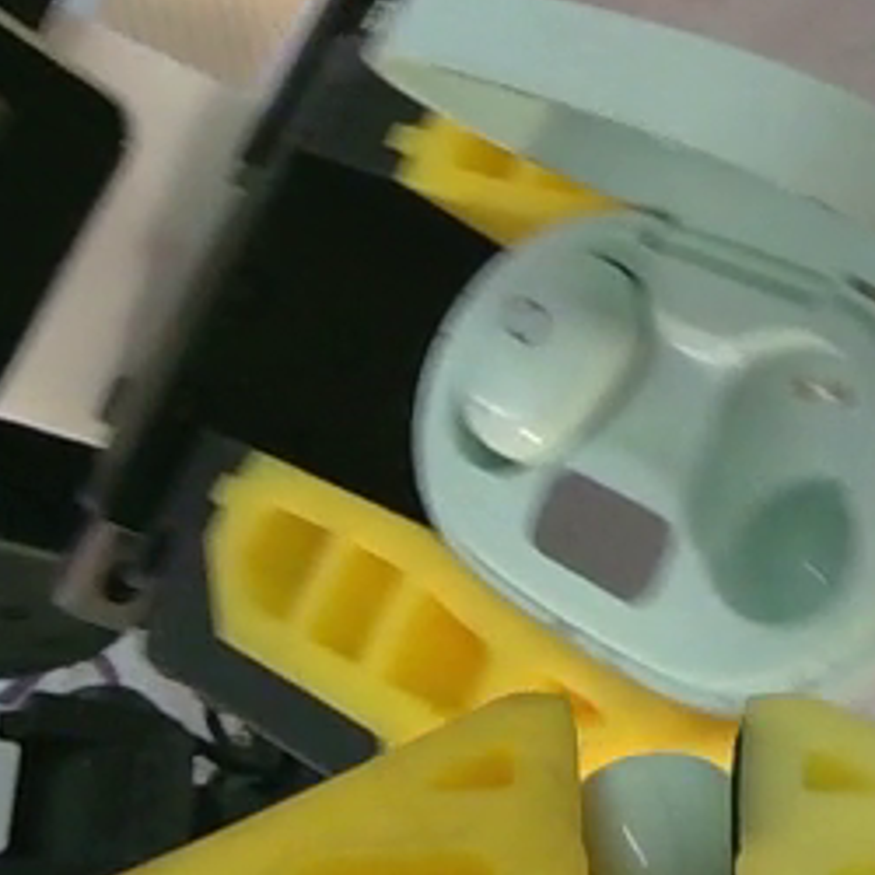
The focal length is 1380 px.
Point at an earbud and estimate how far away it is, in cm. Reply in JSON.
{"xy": [565, 330], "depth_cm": 13.2}
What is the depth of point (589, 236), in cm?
14.0
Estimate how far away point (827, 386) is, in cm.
12.3
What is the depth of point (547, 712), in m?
0.086
